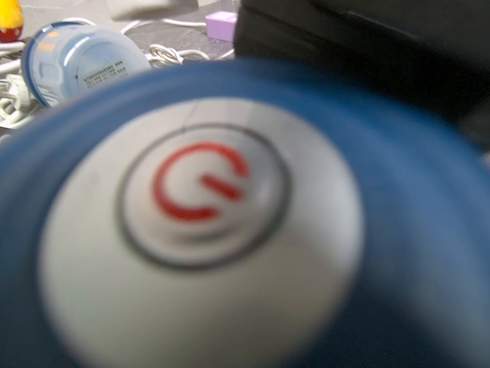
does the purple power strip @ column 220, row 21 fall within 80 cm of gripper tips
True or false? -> true
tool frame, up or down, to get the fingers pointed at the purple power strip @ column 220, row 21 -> up
